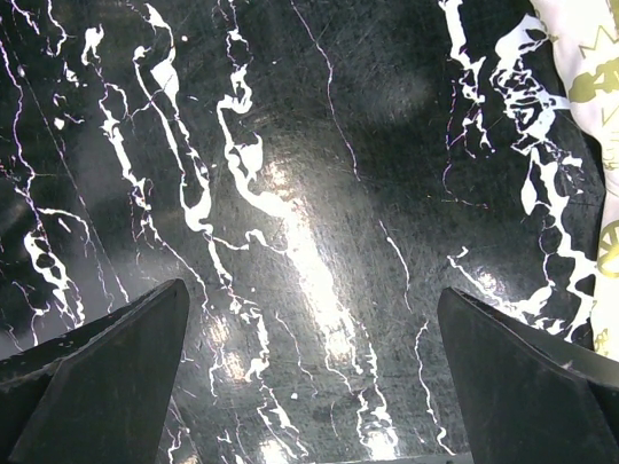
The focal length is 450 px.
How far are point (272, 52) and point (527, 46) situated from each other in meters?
0.115

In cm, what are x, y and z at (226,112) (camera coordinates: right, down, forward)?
(-4.3, -6.2, 23.6)

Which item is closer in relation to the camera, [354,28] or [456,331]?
[456,331]

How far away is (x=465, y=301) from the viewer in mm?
123

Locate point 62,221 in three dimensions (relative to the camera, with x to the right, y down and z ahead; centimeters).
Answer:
(-16.0, -0.7, 29.0)

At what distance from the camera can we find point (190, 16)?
8.92 inches

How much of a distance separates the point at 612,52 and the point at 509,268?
0.103m

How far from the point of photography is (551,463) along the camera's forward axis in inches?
3.02

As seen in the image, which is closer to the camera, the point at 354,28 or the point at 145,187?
the point at 354,28

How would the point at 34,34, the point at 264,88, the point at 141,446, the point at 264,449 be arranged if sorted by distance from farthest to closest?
the point at 264,449, the point at 34,34, the point at 264,88, the point at 141,446

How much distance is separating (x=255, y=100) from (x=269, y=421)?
0.200 metres

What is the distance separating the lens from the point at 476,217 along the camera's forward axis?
215 millimetres

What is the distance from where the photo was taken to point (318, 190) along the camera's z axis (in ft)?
0.769

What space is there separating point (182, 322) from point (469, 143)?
14.8 cm

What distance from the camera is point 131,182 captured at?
0.266 meters

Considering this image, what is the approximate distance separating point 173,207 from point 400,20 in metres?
0.157

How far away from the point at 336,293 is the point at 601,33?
0.165m

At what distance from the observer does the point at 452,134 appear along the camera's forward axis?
8.18 inches

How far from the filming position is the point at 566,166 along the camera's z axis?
19.8cm

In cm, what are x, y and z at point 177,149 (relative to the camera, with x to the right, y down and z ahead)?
(-7.4, -4.6, 25.1)

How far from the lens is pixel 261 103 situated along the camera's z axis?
22.9 cm

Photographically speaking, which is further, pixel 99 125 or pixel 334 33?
pixel 99 125

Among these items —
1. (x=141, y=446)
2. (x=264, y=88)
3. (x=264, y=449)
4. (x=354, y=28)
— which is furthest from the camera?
(x=264, y=449)
